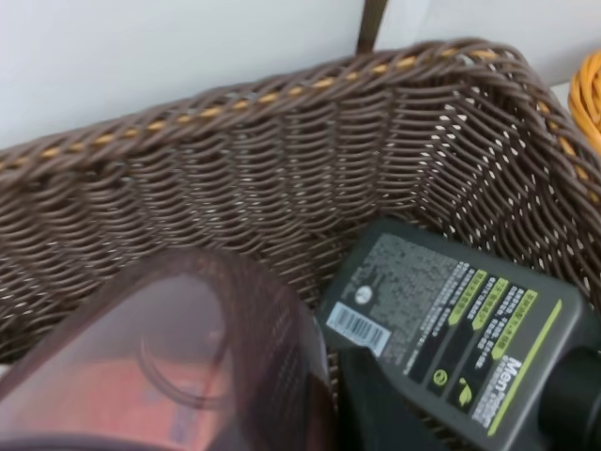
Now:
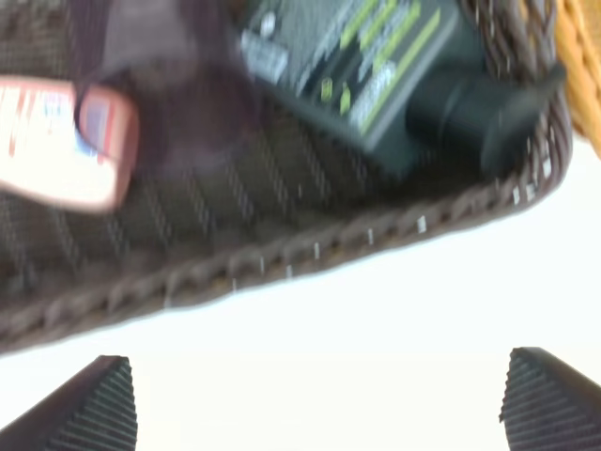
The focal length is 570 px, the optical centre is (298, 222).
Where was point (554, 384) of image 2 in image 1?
on the gripper
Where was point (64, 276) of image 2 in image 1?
out of view
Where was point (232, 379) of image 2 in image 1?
out of view
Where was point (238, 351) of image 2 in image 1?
out of view
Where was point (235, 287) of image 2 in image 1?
out of view
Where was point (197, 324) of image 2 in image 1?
out of view
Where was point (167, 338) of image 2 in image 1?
out of view
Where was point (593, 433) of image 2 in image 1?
out of view
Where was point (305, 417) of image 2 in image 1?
out of view
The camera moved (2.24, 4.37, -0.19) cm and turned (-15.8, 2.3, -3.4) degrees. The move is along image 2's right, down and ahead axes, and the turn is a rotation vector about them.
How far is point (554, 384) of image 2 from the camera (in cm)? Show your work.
In image 1: it moves with the camera, so can't triangulate
Depth ≈ 9.6 cm
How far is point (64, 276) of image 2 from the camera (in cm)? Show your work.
In image 1: out of view, so can't triangulate
Depth ≈ 29.9 cm
